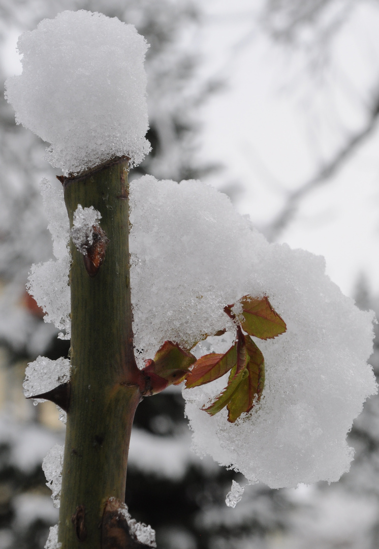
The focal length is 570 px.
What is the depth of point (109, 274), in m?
0.092
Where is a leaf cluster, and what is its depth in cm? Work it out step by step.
Location: (226, 362)
Endpoints: (149, 393), (284, 323)
Span in pixels = sqrt((284 - 149)^2 + (393 - 323)^2) = 152 px
Actual span: about 2.9 cm
Distance from the camera = focal length * actual span / span in pixels = 570 * 2.9 / 152 = 10.9 cm
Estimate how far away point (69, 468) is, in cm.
9.0
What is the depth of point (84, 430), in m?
0.090
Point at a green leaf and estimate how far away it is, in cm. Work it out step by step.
Location: (242, 382)
Endpoints: (228, 420), (255, 344)
Span in pixels = sqrt((255 - 228)^2 + (420 - 344)^2) = 81 px
Actual span: about 1.5 cm
Distance from the camera = focal length * actual span / span in pixels = 570 * 1.5 / 81 = 10.6 cm
